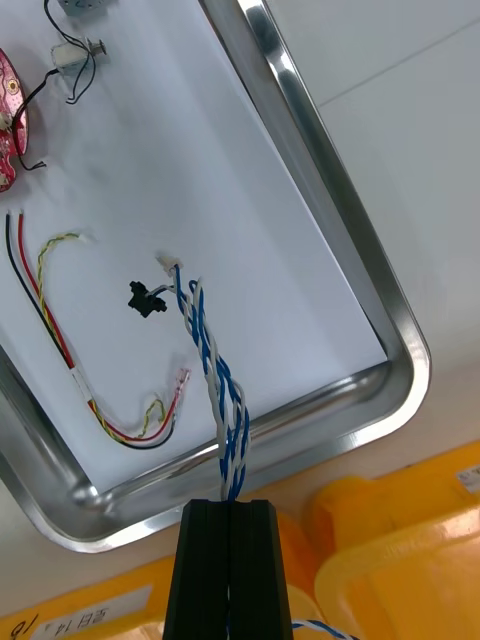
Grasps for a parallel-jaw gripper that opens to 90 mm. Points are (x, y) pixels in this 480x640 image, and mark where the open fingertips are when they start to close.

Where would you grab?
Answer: [[71, 25], [91, 89]]

